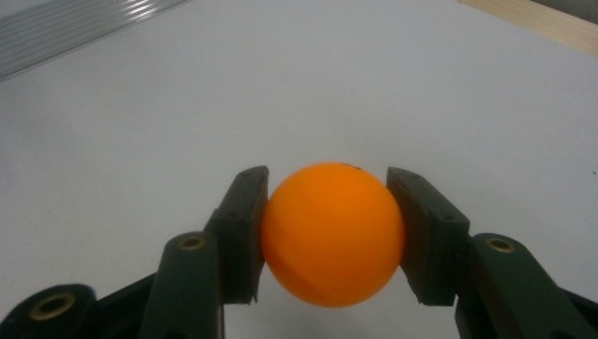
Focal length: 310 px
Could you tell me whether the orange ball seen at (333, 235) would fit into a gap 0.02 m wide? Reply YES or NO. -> NO
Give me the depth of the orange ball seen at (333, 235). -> around 7.1 cm
